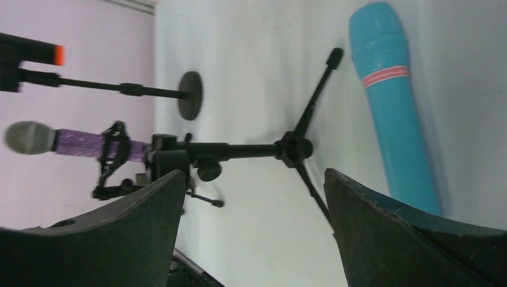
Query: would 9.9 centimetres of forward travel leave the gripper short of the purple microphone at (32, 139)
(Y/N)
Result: Y
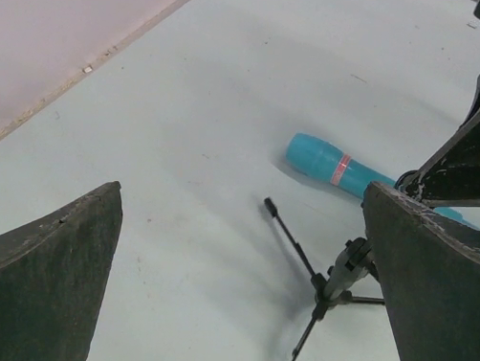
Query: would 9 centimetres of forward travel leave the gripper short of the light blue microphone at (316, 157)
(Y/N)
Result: Y
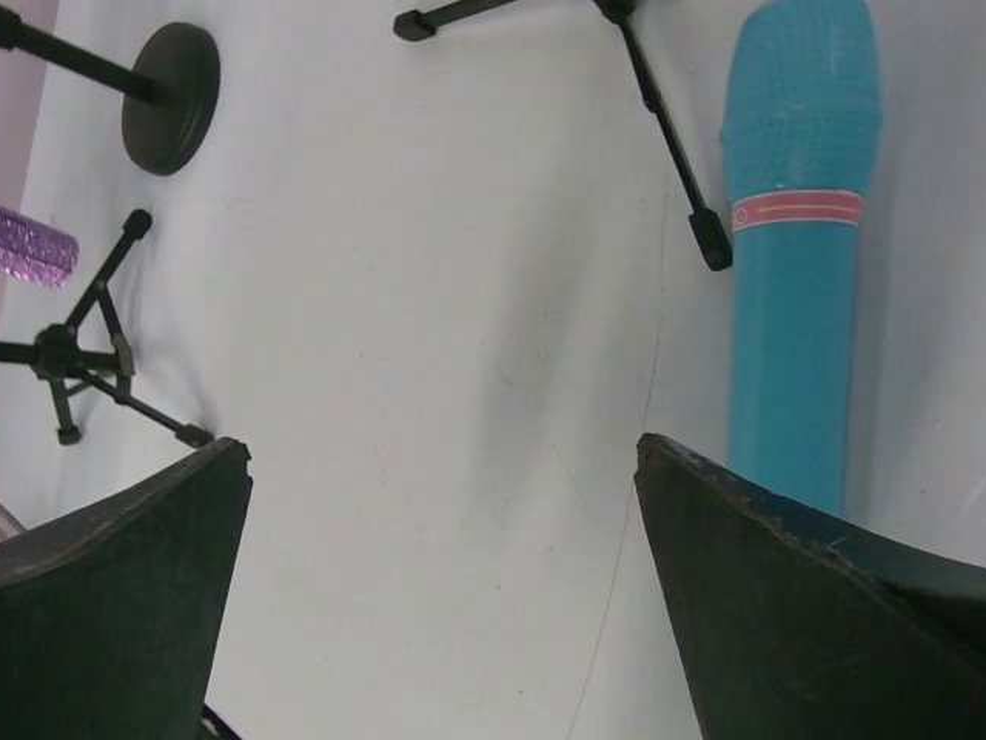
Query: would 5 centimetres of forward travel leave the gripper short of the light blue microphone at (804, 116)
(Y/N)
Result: Y
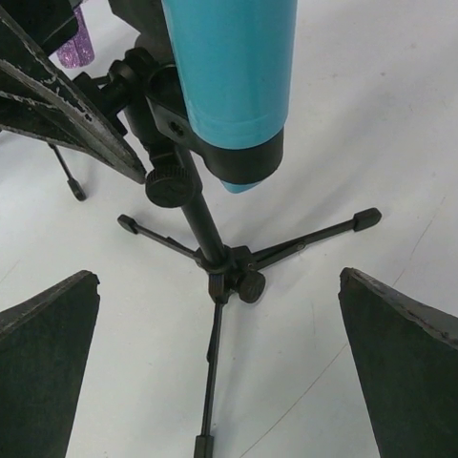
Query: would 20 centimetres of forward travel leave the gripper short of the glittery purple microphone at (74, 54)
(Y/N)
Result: Y
